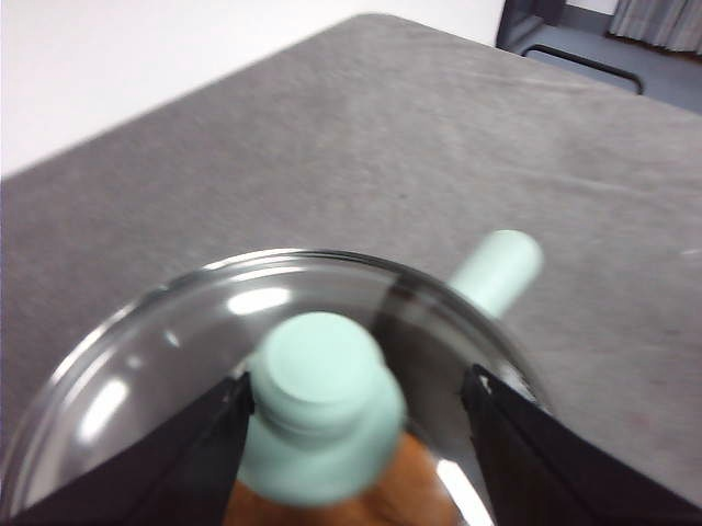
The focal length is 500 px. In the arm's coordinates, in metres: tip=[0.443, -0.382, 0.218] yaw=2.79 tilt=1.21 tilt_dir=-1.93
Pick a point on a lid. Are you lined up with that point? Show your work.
Lid: at (173, 342)
Spot straight below the gripper: (363, 383)
Offset right in the image ≈ -0.068 m
Offset up in the image ≈ 0.046 m
Image right, in the arm's axes = (cos(yaw), sin(yaw)) = (cos(2.79), sin(2.79)) = (-0.939, 0.344)
Image up, in the arm's axes = (-sin(yaw), cos(yaw)) = (-0.344, -0.939)
Move = offset right × image right + offset up × image up = -0.068 × (-0.939, 0.344) + 0.046 × (-0.344, -0.939) = (0.048, -0.067) m
New position = tip + move = (0.443, -0.382) + (0.048, -0.067) = (0.491, -0.449) m
Distance to move = √(0.048² + (-0.067)²) = 0.082 m
Lined up (within 0.02 m)? 0.082 ≥ 0.02, so no
